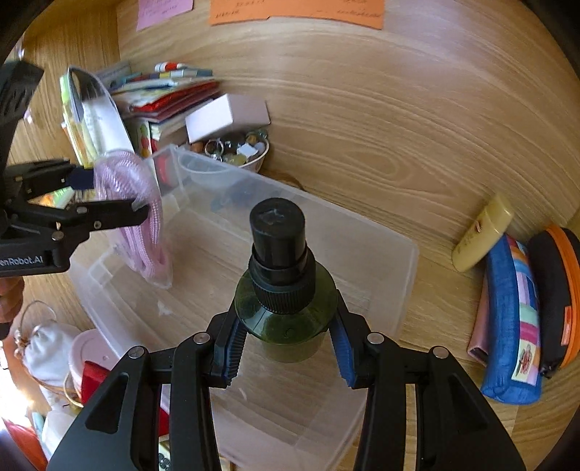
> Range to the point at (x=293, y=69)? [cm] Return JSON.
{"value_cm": 19.3}
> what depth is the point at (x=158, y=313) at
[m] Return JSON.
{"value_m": 0.168}
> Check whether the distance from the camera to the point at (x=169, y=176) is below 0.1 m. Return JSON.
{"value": false}
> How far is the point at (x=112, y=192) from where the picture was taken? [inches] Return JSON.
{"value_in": 4.3}
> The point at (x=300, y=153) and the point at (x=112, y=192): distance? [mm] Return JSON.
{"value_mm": 218}
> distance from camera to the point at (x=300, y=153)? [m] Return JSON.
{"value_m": 0.266}
